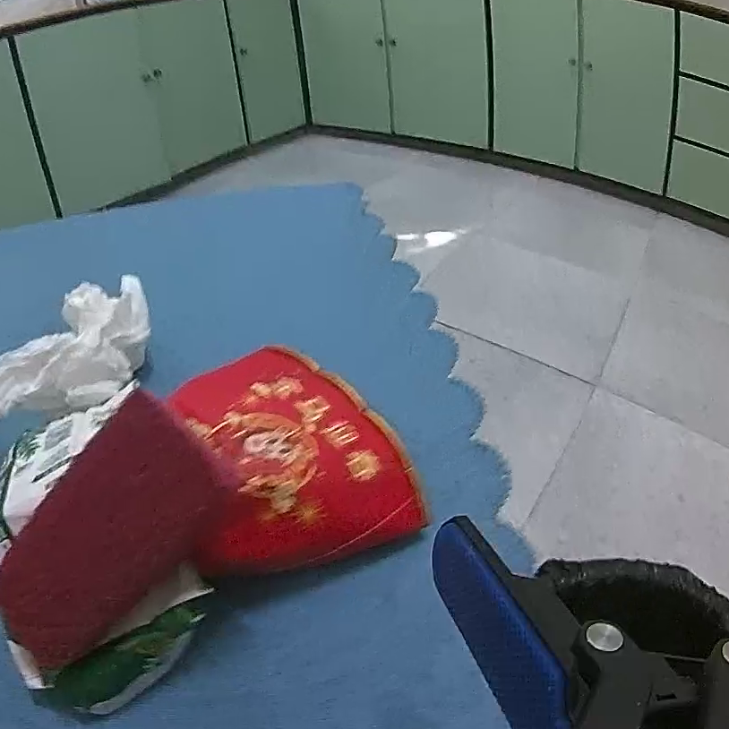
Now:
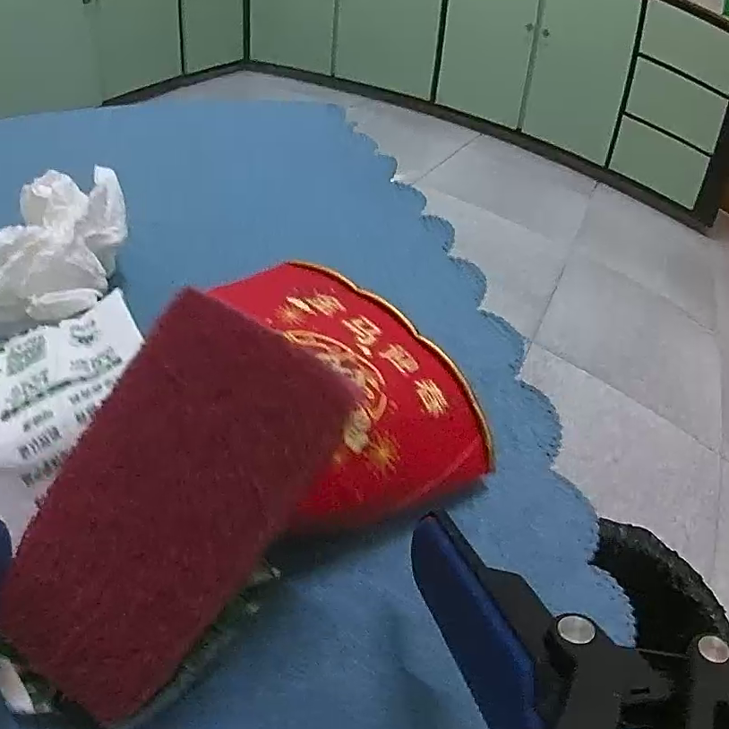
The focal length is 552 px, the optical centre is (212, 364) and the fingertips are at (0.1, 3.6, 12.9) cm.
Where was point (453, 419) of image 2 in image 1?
[383, 482]
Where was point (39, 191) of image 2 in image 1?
[74, 301]
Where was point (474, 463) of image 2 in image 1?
[404, 518]
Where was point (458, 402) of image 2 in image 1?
[391, 467]
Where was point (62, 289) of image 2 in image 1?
[90, 383]
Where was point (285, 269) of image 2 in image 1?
[262, 354]
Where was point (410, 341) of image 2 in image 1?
[354, 416]
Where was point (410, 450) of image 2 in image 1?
[336, 511]
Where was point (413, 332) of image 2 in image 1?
[359, 408]
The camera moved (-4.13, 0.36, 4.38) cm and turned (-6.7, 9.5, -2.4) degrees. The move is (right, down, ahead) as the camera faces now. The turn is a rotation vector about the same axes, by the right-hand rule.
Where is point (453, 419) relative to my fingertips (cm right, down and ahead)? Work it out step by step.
In image 1: (383, 482)
Lens distortion: significant, but it mostly cancels in the depth
With the camera's turn undone = (383, 482) rotated by (6.7, -9.5, 2.4) degrees = (281, 418)
Shift in x = 281 − 453 = -172 px
Pixels from centre = 281 − 212 = 69 px
Depth = (focal length × move right − pixels from centre × move ahead) ÷ shift = (552 × (-4.13) − 69 × 4.38) ÷ (-172) = (-2279.76 − 302.22) ÷ (-172) = -2581.98 ÷ (-172) = 15.0 cm
Right of the camera ≈ 7.1 cm
Down from the camera ≈ 1.6 cm
From the fingertips = (right, down, depth) − fingertips = (7.1, 1.6, 15.0) − (0.1, 3.6, 12.9) = (7.0, -2.0, 2.1) cm
Between the fingers? no
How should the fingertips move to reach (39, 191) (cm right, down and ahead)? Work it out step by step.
In image 1: (74, 301)
Lens distortion: too large to triangulate
Depth by eye ≈ 20.5 cm
Right of the camera ≈ -6.9 cm
Down from the camera ≈ -6.9 cm
From the fingertips = (right, down, depth) − fingertips = (-6.9, -6.9, 20.5) − (0.1, 3.6, 12.9) = (-7.0, -10.5, 7.6) cm
Between the fingers? no
